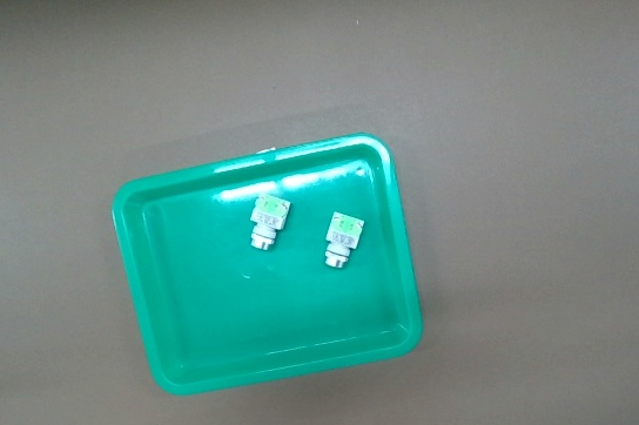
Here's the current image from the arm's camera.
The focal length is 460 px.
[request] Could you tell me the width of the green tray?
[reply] 33.2 centimetres
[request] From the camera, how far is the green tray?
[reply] 57.1 centimetres
